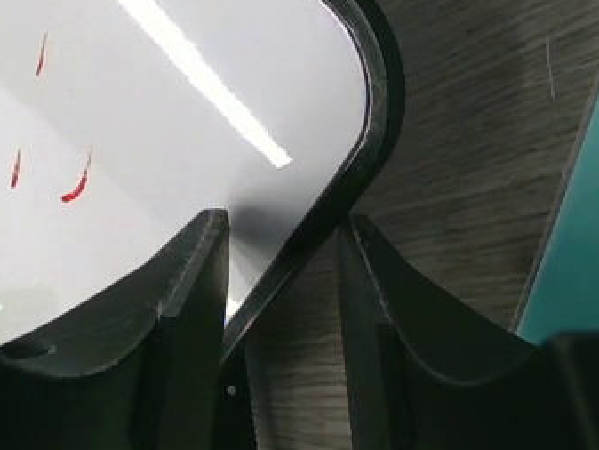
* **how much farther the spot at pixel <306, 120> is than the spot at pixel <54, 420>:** 0.07 metres
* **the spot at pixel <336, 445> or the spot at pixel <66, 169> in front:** the spot at pixel <66, 169>
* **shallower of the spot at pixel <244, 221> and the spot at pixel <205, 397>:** the spot at pixel <205, 397>
